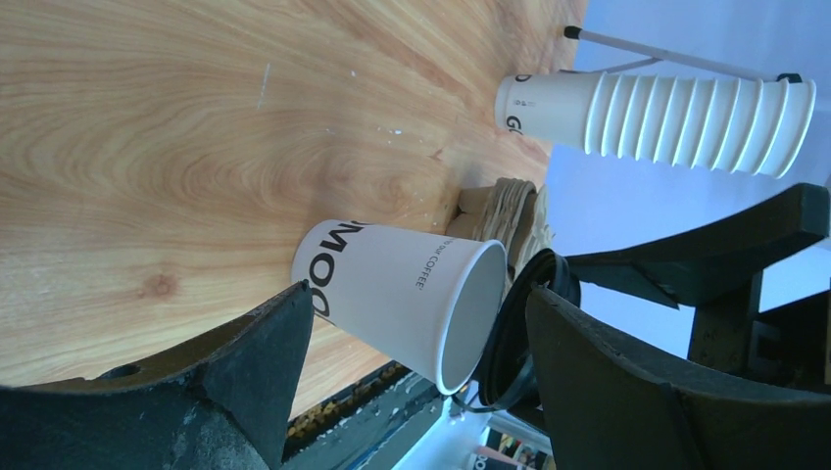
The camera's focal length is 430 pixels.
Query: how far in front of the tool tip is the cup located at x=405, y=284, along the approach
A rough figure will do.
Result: 4 centimetres
